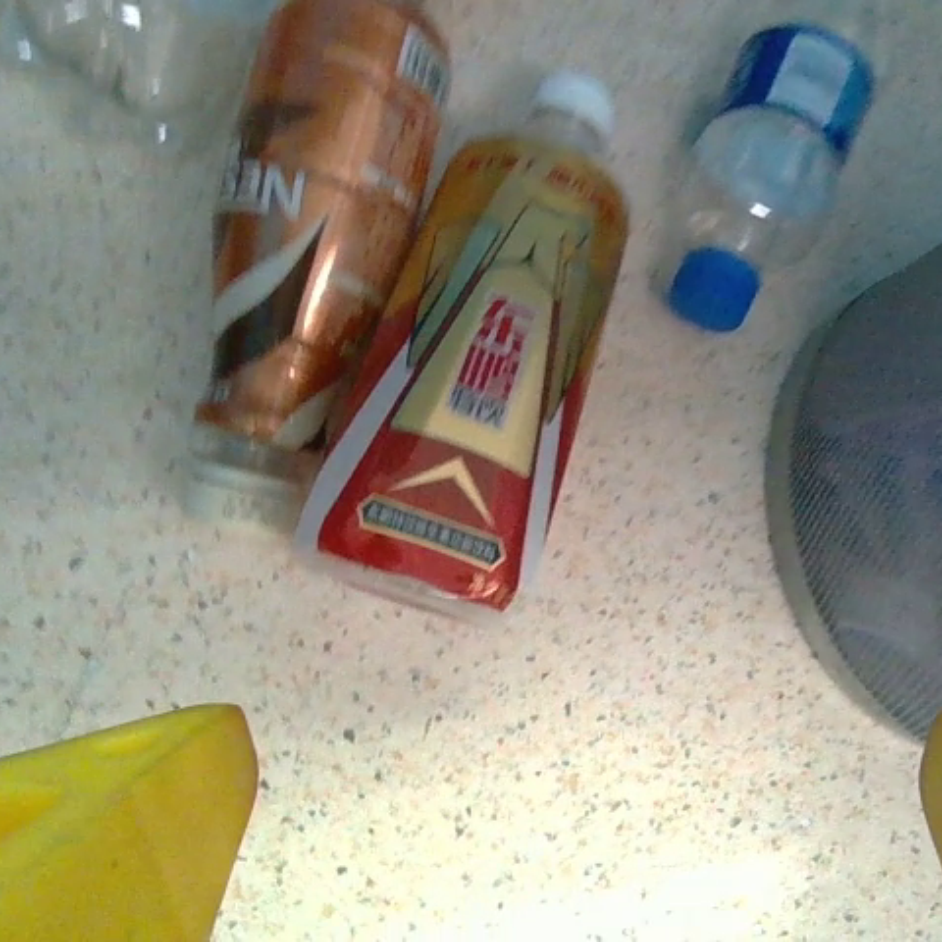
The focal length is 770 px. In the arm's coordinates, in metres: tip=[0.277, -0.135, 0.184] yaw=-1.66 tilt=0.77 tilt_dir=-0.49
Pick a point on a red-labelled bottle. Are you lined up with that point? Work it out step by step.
Red-labelled bottle: at (473, 403)
Spot straight below the gripper: (404, 680)
Gap right in the picture ≈ 0.005 m
Gap up in the picture ≈ 0.075 m
Picture right, in the arm's axes = (cos(yaw), sin(yaw)) = (cos(-1.66), sin(-1.66)) = (-0.089, -0.996)
Picture up, in the arm's axes = (-sin(yaw), cos(yaw)) = (0.996, -0.089)
Move = gap right × picture right + gap up × picture up = 0.005 × (-0.089, -0.996) + 0.075 × (0.996, -0.089) = (0.074, -0.012) m
Target = tip + move = (0.277, -0.135) + (0.074, -0.012) = (0.351, -0.147) m
Length of the move = √(0.074² + (-0.012)²) = 0.075 m
Lined up (within 0.02 m)? 0.075 ≥ 0.02, so no
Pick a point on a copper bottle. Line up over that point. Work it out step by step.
Copper bottle: at (322, 218)
Spot straight below the gripper: (404, 680)
Gap right in the picture ≈ -0.037 m
Gap up in the picture ≈ 0.126 m
Picture right, in the arm's axes = (cos(yaw), sin(yaw)) = (cos(-1.66), sin(-1.66)) = (-0.089, -0.996)
Picture up, in the arm's axes = (-sin(yaw), cos(yaw)) = (0.996, -0.089)
Move = gap right × picture right + gap up × picture up = -0.037 × (-0.089, -0.996) + 0.126 × (0.996, -0.089) = (0.129, 0.026) m
Target = tip + move = (0.277, -0.135) + (0.129, 0.026) = (0.406, -0.109) m
Length of the move = √(0.129² + 0.026²) = 0.132 m
Lined up to begin with (within 0.02 m)? 0.132 ≥ 0.02, so no
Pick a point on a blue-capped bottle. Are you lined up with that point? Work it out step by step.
Blue-capped bottle: at (772, 165)
Spot straight below the gripper: (404, 680)
Gap right in the picture ≈ 0.114 m
Gap up in the picture ≈ 0.181 m
Picture right, in the arm's axes = (cos(yaw), sin(yaw)) = (cos(-1.66), sin(-1.66)) = (-0.089, -0.996)
Picture up, in the arm's axes = (-sin(yaw), cos(yaw)) = (0.996, -0.089)
Move = gap right × picture right + gap up × picture up = 0.114 × (-0.089, -0.996) + 0.181 × (0.996, -0.089) = (0.170, -0.130) m
Target = tip + move = (0.277, -0.135) + (0.170, -0.130) = (0.447, -0.265) m
Length of the move = √(0.170² + (-0.130)²) = 0.214 m
Lined up (within 0.02 m)? 0.214 ≥ 0.02, so no
